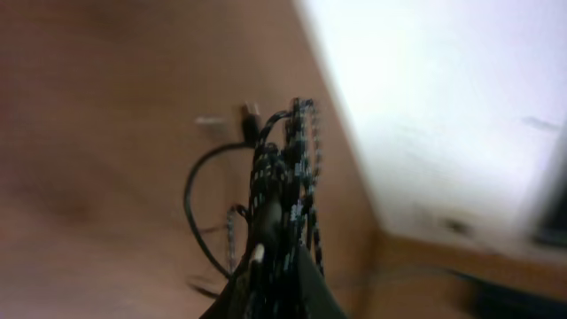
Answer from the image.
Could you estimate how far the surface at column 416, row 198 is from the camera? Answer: 0.782 m
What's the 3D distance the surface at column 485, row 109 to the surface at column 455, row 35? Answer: 0.156 m
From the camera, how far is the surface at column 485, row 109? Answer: 0.485 m
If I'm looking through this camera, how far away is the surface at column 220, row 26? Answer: 0.317 m
